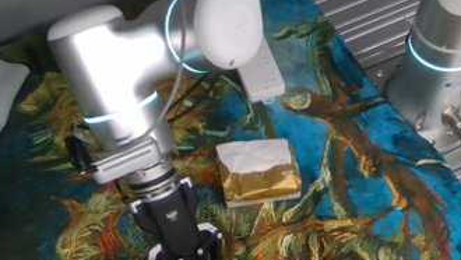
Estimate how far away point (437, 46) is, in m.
1.041
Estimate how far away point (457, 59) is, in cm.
105.7
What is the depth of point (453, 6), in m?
0.964
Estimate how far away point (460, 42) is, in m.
1.022
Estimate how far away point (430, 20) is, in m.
1.012
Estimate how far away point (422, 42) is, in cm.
105.9
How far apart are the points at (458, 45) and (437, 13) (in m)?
0.068
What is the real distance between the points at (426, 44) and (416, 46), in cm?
2.8
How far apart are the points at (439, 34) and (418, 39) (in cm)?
5.2
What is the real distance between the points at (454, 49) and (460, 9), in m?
0.084
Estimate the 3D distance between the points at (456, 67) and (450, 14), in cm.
11.8
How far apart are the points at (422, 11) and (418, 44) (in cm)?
6.0
